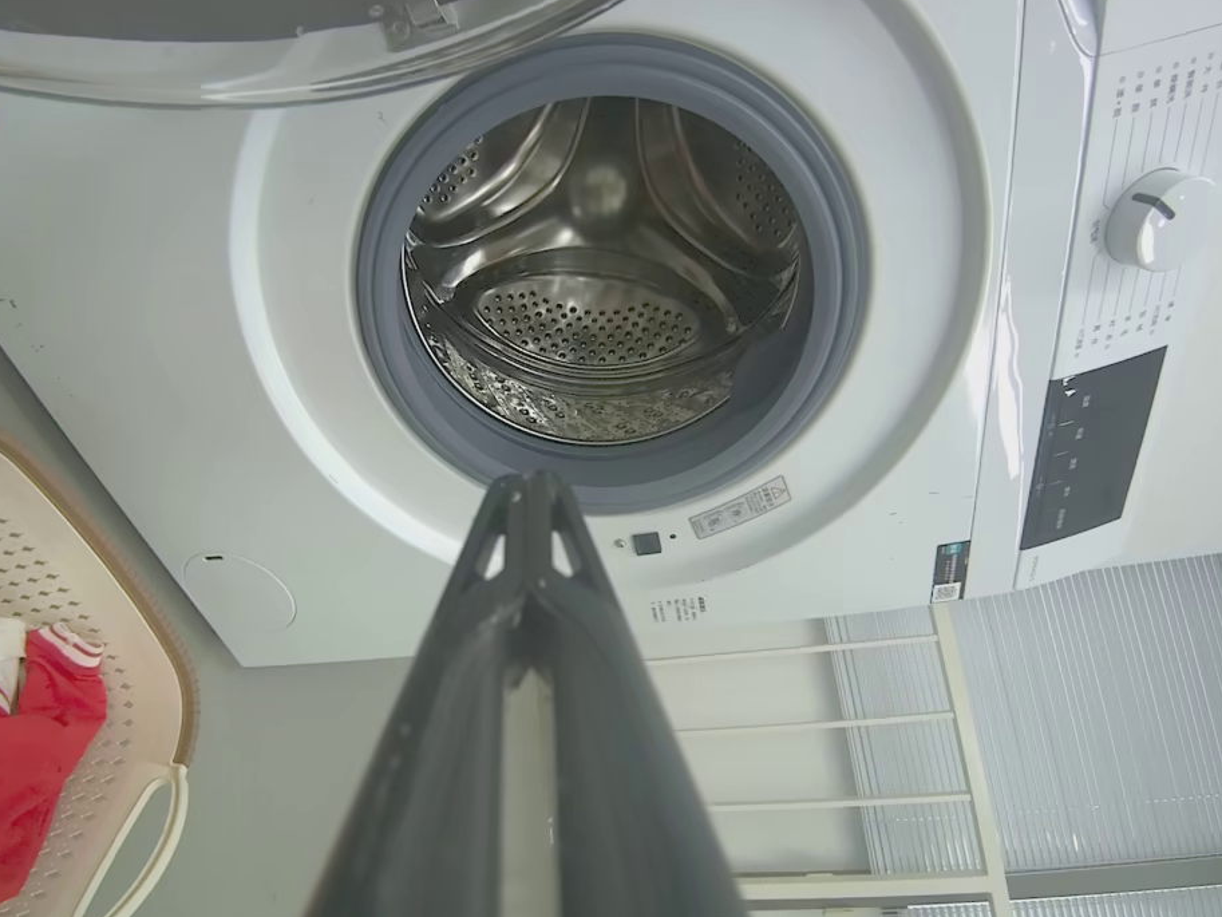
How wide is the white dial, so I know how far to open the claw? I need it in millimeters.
Roughly 57 mm.

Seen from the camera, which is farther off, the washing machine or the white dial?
The washing machine.

